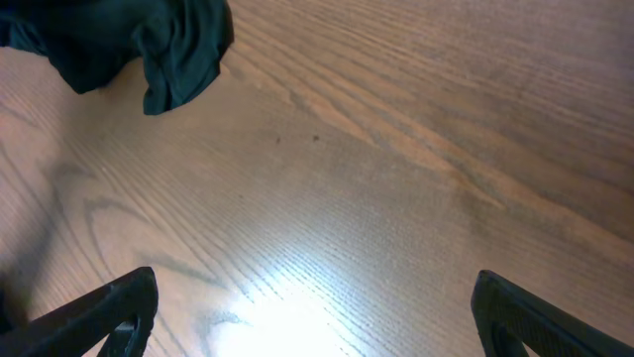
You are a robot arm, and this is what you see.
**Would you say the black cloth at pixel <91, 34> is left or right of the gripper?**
Left, that's it.

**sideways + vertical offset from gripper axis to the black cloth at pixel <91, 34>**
Shift 259 mm to the left and 69 mm up.

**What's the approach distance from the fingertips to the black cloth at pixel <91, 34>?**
329 mm.

